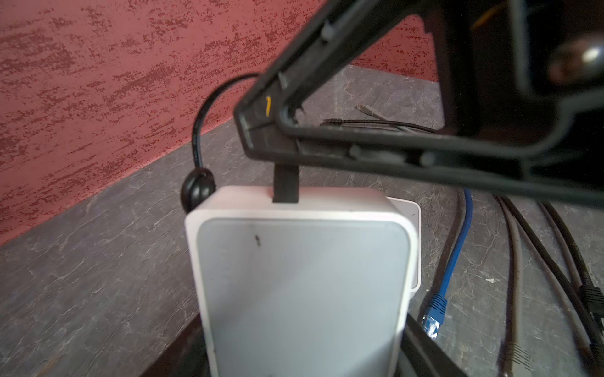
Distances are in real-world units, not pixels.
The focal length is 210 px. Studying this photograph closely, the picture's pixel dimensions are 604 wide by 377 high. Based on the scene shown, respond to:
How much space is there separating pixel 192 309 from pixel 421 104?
505 millimetres

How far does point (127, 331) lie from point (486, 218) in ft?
1.37

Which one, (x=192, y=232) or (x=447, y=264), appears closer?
(x=192, y=232)

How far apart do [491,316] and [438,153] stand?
0.770 ft

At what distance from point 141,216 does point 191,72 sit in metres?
0.28

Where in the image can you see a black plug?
(285, 184)

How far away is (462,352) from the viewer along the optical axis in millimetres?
177

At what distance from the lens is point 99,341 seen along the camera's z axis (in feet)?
0.72

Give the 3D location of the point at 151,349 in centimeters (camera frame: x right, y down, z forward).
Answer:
(-14.6, 15.0, 20.9)

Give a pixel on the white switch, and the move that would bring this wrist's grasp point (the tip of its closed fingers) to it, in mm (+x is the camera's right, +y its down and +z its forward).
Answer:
(300, 277), offset (1, -26, -32)

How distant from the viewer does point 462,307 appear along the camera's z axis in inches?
7.80

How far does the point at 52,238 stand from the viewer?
0.33 metres

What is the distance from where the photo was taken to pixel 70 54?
31.4 cm

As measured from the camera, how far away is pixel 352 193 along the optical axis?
0.228 ft

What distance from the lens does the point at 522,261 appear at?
217mm

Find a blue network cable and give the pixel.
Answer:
(434, 310)

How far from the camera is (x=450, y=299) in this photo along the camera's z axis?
20.3cm

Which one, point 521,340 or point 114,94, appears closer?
point 521,340

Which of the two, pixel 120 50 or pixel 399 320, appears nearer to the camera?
pixel 399 320

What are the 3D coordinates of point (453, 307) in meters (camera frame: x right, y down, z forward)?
(0.144, 0.106, 0.199)
